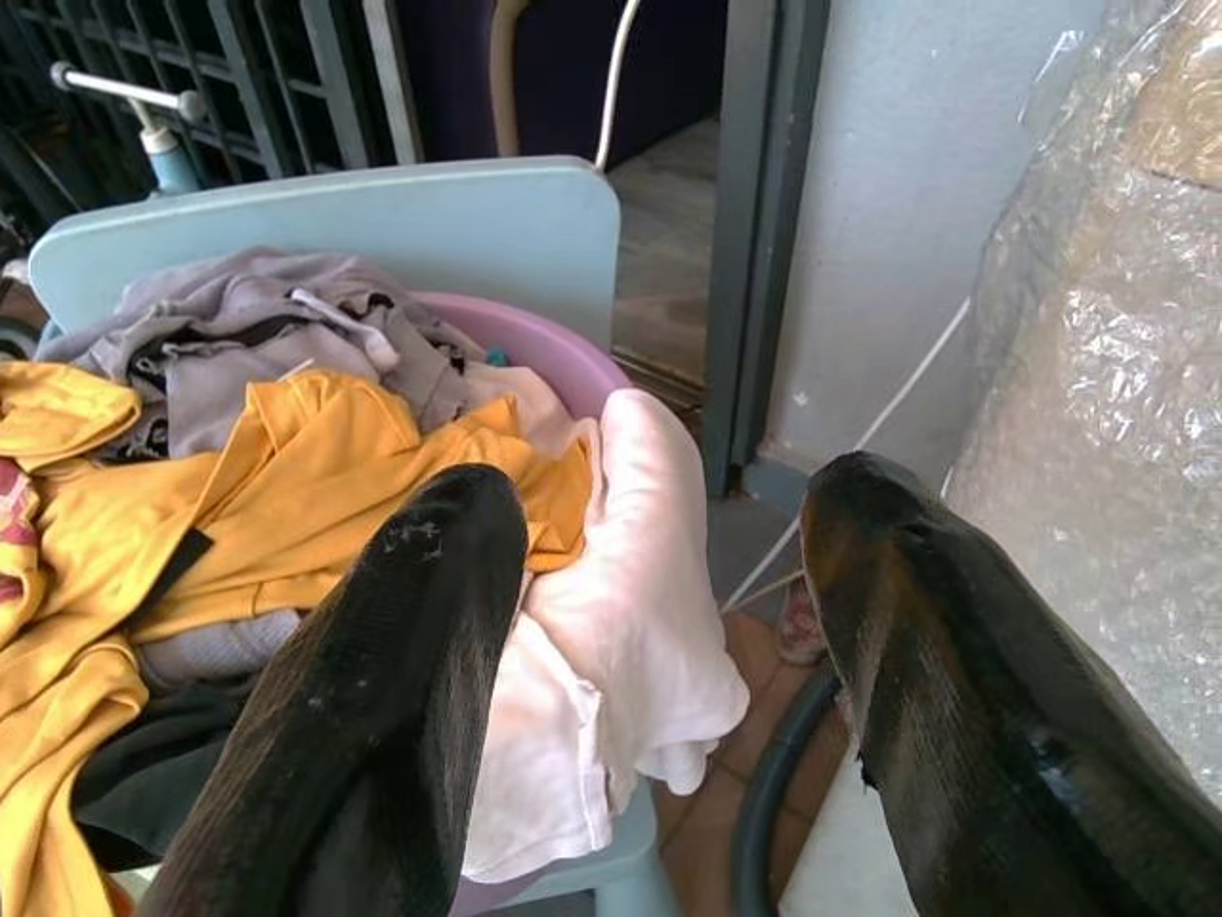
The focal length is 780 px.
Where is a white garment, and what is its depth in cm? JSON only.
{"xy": [617, 679], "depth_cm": 31.4}
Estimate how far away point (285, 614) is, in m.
0.296
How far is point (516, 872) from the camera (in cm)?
31.5
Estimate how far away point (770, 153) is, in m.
0.807
